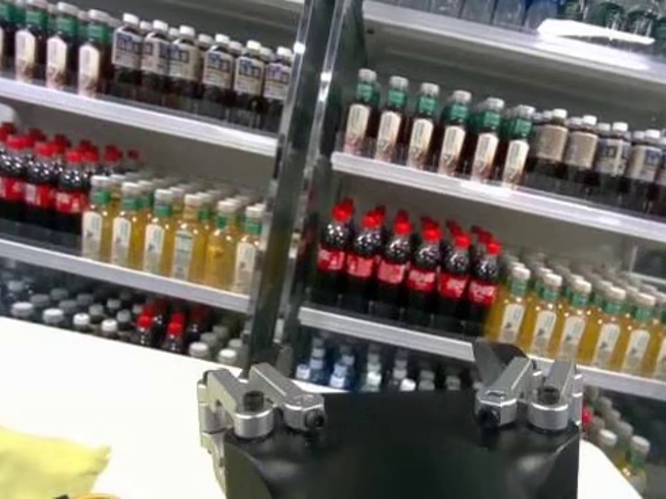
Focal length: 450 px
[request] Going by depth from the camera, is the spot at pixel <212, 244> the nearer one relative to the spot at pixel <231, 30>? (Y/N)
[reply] Y
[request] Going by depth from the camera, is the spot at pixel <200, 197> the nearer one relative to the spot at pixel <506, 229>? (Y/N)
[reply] Y
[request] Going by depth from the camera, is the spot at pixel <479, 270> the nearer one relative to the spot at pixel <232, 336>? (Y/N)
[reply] Y
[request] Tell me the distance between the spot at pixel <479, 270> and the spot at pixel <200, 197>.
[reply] around 66.2cm
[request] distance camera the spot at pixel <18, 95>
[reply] around 106.4cm
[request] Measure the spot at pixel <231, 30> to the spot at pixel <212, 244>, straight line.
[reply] around 65.2cm
